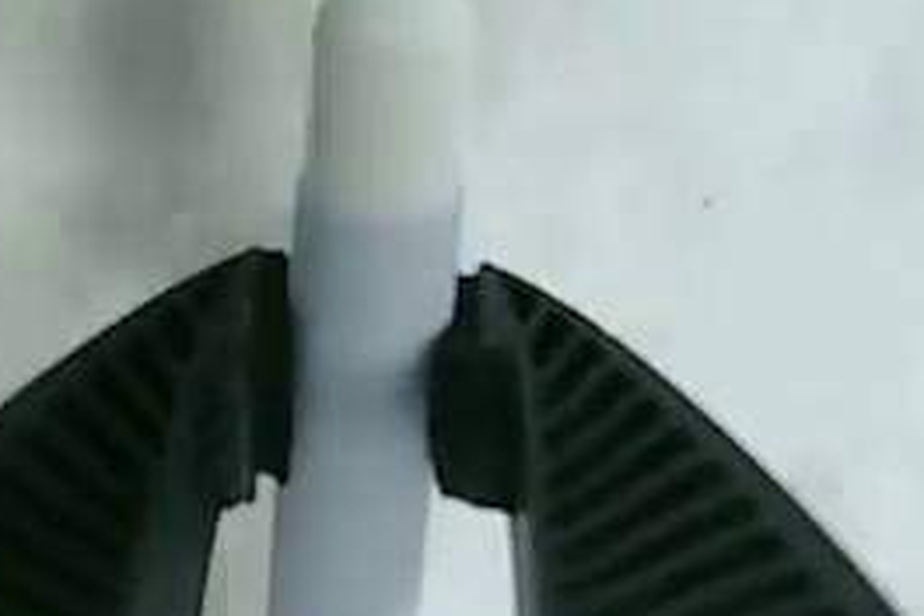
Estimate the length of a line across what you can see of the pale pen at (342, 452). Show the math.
True span ≈ 1.2 cm
Endpoints: (290, 449), (430, 458)
Span in pixels = √((430 − 290)² + (458 − 449)²) = 140 px
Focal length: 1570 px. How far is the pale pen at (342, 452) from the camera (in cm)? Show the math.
Distance from the camera = focal length × true span / span in pixels = 1570 × 1.2 / 140 = 13.5 cm
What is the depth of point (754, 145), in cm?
14.7
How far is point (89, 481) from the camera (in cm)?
10.5
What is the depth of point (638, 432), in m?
0.112
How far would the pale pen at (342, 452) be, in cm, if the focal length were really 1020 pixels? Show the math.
Distance from the camera = focal length × true span / span in pixels = 1020 × 1.2 / 140 = 8.7 cm
